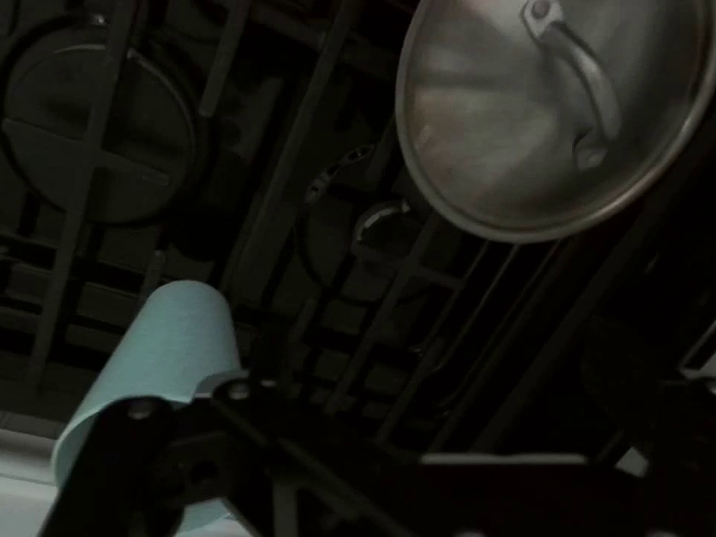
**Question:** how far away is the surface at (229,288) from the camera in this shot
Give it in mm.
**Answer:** approx. 382 millimeters

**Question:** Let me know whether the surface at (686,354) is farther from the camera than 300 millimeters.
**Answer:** yes

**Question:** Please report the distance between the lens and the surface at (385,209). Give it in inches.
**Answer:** approx. 14.8 inches

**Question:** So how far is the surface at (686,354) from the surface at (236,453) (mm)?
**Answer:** approx. 460 millimeters

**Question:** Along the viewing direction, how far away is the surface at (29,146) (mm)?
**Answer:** approx. 322 millimeters

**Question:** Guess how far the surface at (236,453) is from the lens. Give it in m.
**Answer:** approx. 0.114 meters

